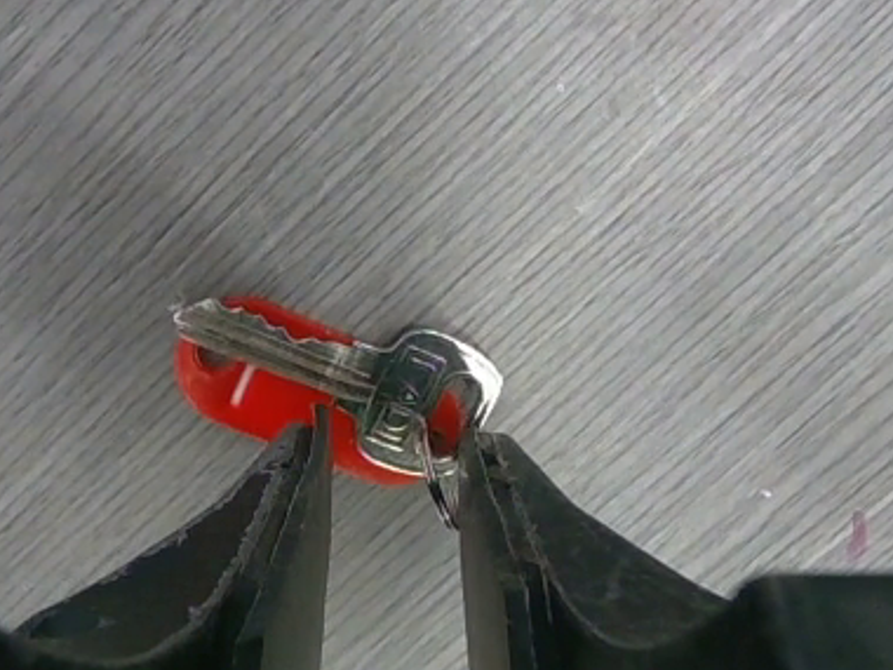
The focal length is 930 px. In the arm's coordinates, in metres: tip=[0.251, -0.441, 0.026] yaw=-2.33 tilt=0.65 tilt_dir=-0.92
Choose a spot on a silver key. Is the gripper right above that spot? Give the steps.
Silver key: at (388, 386)
Spot straight below the gripper: (399, 450)
Gap right in the picture: about -0.001 m
Gap up in the picture: about 0.010 m
Picture right, in the arm's axes = (cos(yaw), sin(yaw)) = (cos(-2.33), sin(-2.33)) = (-0.688, -0.725)
Picture up, in the arm's axes = (-sin(yaw), cos(yaw)) = (0.725, -0.688)
Move = gap right * picture right + gap up * picture up = -0.001 * (-0.688, -0.725) + 0.010 * (0.725, -0.688) = (0.008, -0.006) m
Goal = tip + move = (0.251, -0.441) + (0.008, -0.006) = (0.259, -0.447) m
Length of the move = sqrt(0.008^2 + (-0.006)^2) = 0.010 m
Lined up (within 0.02 m)? 0.010 < 0.02, so yes
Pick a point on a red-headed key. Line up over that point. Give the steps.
Red-headed key: at (259, 363)
Spot straight below the gripper: (399, 450)
Gap right in the picture: about -0.022 m
Gap up in the picture: about 0.014 m
Picture right, in the arm's axes = (cos(yaw), sin(yaw)) = (cos(-2.33), sin(-2.33)) = (-0.688, -0.725)
Picture up, in the arm's axes = (-sin(yaw), cos(yaw)) = (0.725, -0.688)
Move = gap right * picture right + gap up * picture up = -0.022 * (-0.688, -0.725) + 0.014 * (0.725, -0.688) = (0.025, 0.006) m
Goal = tip + move = (0.251, -0.441) + (0.025, 0.006) = (0.276, -0.435) m
Length of the move = sqrt(0.025^2 + 0.006^2) = 0.026 m
Already lined up (within 0.02 m)? 0.026 >= 0.02, so no
